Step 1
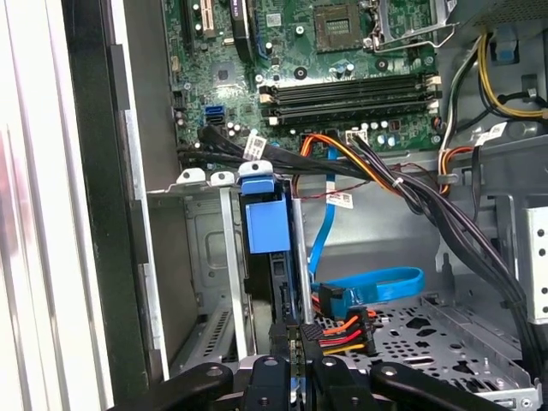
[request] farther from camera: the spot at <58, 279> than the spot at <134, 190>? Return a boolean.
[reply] True
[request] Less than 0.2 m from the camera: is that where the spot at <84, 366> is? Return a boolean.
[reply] False
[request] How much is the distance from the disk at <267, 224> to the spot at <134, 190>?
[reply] 0.069 m
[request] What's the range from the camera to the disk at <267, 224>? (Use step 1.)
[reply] 0.178 m
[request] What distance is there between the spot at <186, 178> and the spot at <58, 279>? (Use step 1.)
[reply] 0.257 m
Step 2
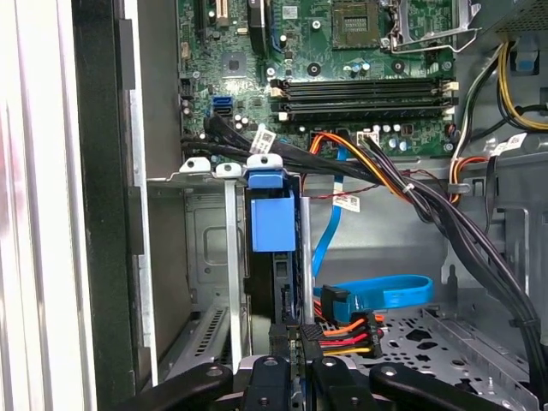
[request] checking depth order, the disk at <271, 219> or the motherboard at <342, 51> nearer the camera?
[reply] The disk
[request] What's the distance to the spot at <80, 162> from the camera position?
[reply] 0.151 m
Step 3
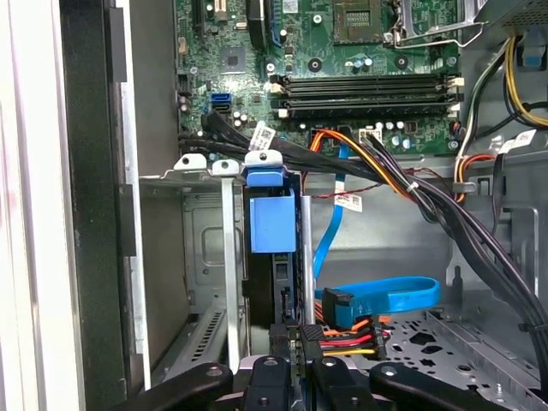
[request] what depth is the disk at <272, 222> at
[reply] 0.160 m
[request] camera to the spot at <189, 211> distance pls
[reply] 0.314 m
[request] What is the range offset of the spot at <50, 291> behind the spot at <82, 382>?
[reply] 0.176 m
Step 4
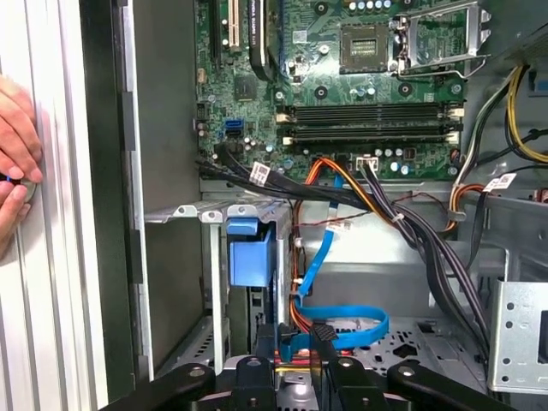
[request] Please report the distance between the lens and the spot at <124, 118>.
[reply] 0.186 m
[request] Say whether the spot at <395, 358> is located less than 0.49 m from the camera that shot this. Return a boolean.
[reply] True
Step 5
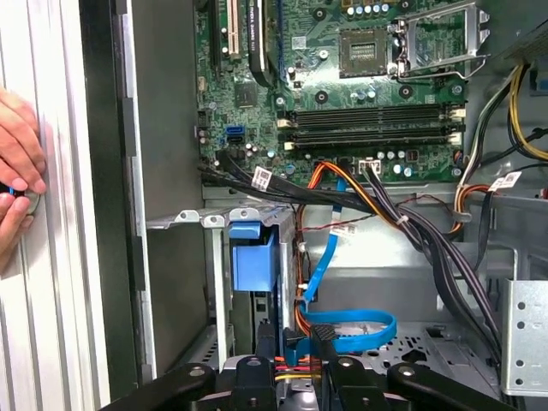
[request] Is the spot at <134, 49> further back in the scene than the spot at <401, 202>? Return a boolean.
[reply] False
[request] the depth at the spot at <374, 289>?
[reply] 0.342 m
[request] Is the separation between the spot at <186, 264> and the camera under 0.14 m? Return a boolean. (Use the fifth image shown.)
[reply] False
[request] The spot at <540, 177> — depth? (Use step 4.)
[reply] 0.296 m
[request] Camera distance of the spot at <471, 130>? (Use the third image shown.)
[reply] 0.290 m
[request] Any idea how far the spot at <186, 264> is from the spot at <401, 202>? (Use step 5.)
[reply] 0.206 m
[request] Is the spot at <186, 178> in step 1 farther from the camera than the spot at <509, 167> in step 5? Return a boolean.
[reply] False
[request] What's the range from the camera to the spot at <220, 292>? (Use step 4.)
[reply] 0.205 m
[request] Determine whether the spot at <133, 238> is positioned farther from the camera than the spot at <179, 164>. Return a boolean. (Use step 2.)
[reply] False
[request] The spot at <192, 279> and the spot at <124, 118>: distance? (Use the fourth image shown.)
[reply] 0.185 m
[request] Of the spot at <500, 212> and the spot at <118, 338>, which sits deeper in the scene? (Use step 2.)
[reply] The spot at <500, 212>
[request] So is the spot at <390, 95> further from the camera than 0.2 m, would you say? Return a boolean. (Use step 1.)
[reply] True
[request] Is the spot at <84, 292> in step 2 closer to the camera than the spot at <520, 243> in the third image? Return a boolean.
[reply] False
